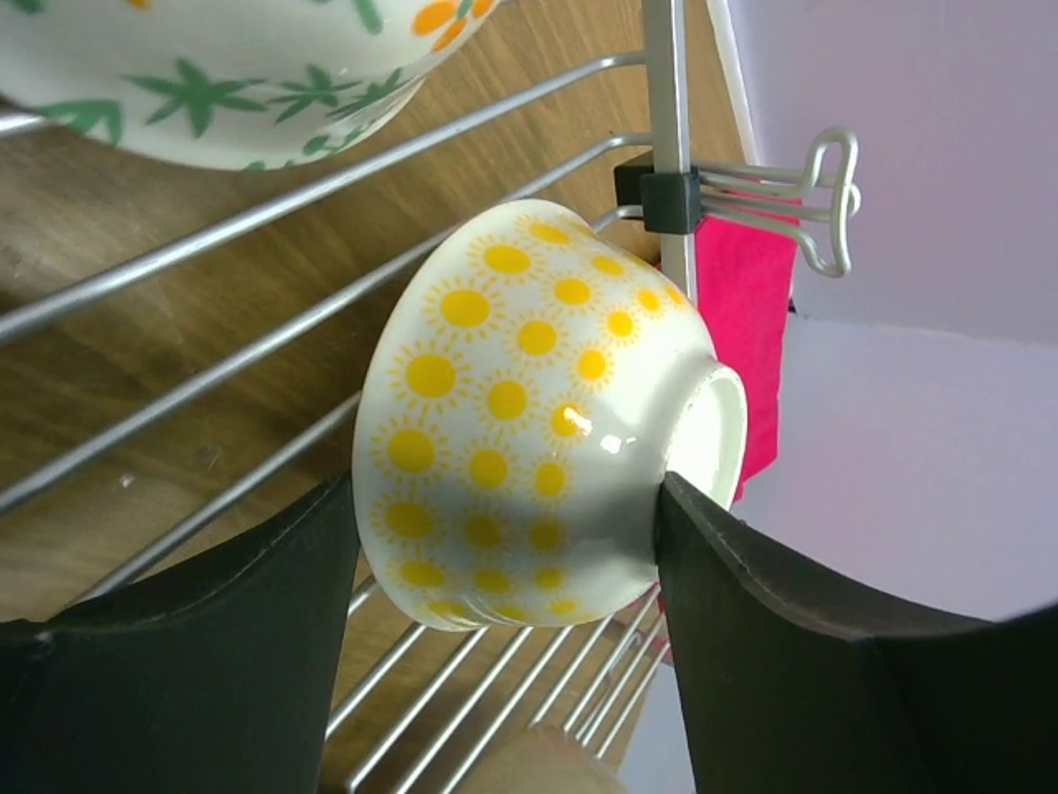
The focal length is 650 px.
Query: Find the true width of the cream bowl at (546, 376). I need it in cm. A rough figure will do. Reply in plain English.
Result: The breadth of the cream bowl at (546, 376) is about 9 cm.
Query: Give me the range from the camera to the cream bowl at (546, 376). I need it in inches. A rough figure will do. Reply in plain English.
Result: The cream bowl at (546, 376) appears at a camera distance of 5 in.
